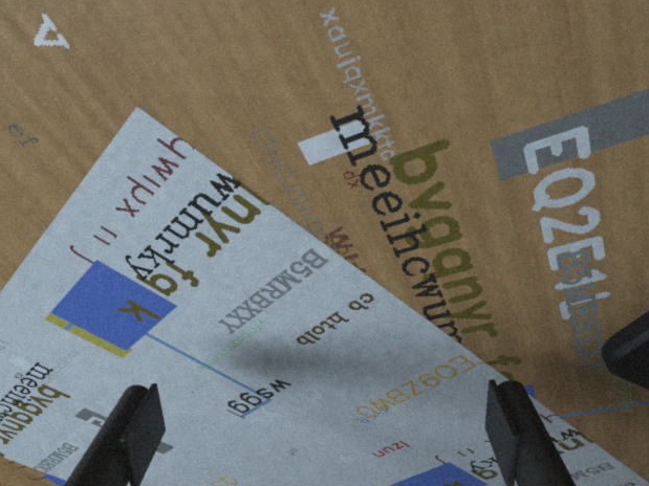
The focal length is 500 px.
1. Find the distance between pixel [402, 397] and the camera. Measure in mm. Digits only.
191
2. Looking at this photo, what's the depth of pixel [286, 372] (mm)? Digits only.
184
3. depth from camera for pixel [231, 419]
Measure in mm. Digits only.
208
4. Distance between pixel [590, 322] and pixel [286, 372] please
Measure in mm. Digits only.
103
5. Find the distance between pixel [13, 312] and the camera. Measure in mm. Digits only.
171
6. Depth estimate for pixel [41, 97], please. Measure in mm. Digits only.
118
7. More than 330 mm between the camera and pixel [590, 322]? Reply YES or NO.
NO
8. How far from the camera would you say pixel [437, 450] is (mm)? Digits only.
215
